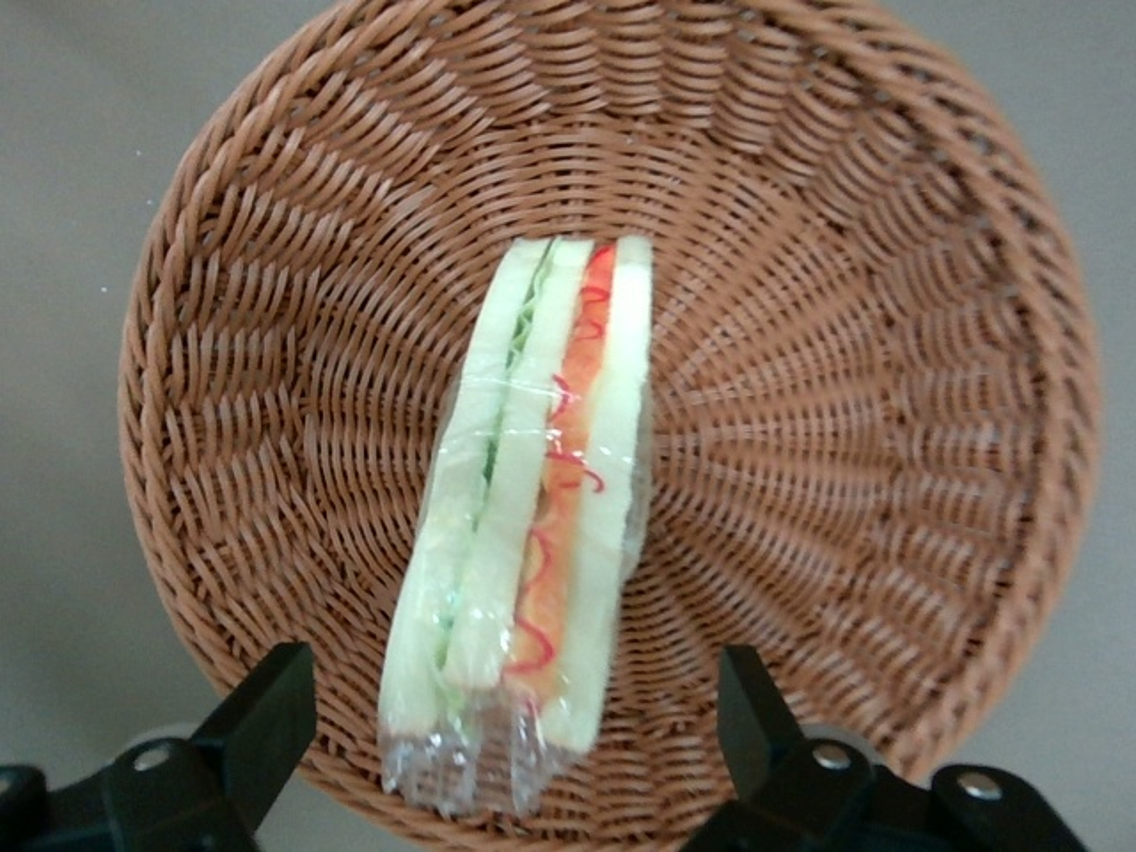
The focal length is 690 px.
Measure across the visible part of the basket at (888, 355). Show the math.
True span ≈ 29.2 cm
Edges: (119, 426), (1097, 426)
Span in the image = 1097 - 119 = 978 px
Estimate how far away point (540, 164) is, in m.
0.23
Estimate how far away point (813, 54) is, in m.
0.19
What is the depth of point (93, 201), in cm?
25.6
